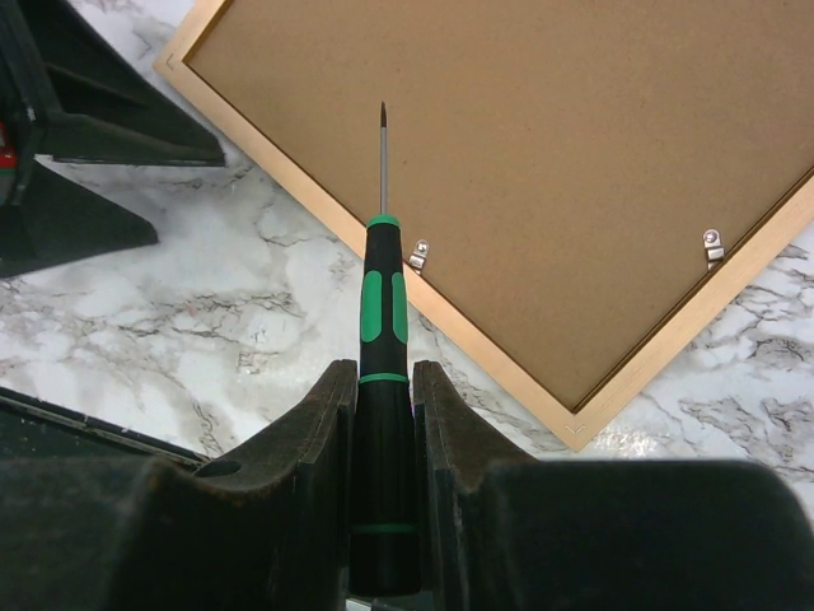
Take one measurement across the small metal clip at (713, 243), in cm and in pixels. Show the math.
True size ≈ 1.8 cm
Opposite edges: (711, 229), (717, 264)
Size in the image = √((717 - 711)² + (264 - 229)²) = 36 px
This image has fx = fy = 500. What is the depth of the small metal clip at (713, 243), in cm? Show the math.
Depth = focal length · true size / size in the image = 500 · 1.8 / 36 = 25.0 cm
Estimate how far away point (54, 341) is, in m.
0.343
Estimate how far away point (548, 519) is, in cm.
3.5
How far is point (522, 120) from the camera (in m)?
0.268
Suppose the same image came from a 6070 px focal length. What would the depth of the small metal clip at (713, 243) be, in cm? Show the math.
Depth = focal length · true size / size in the image = 6070 · 1.8 / 36 = 303.5 cm
